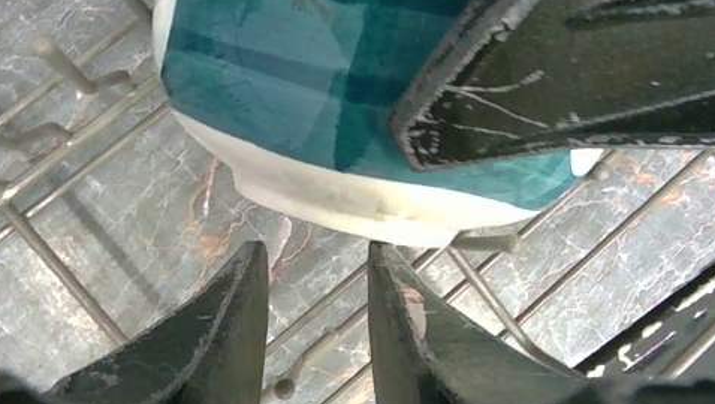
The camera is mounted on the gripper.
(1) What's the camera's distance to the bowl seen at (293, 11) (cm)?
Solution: about 11.0 centimetres
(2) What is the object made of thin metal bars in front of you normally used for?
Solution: It is normally used for holding dishes while they drain and dry.
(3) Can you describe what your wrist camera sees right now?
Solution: A teal and white piece of glossy dishware, which looks like a bowl or cup, sits at the top of the view, with a dark scuffed gripper part in front of it. Below it are the metal wires of a rack standing on a grey, marble-patterned surface. Two dark gripper fingers reach in from the bottom edge.
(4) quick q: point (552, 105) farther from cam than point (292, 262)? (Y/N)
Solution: N
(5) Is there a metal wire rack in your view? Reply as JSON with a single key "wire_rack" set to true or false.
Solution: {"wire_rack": true}
